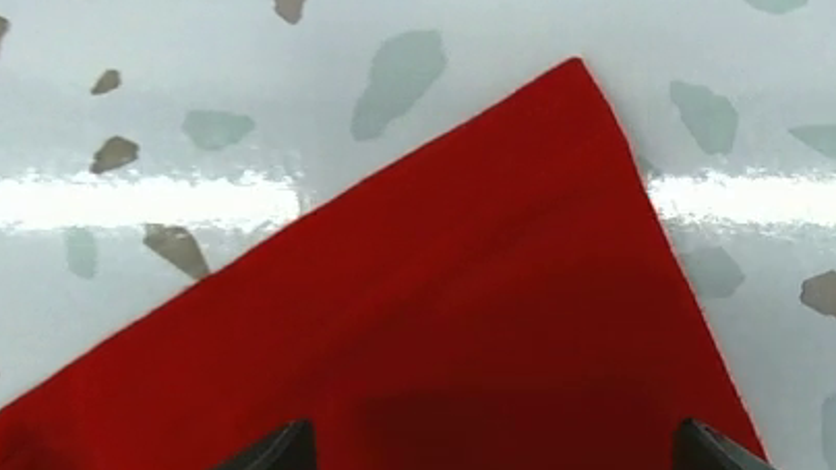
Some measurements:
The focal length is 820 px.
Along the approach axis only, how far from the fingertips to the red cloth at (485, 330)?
0.8 inches
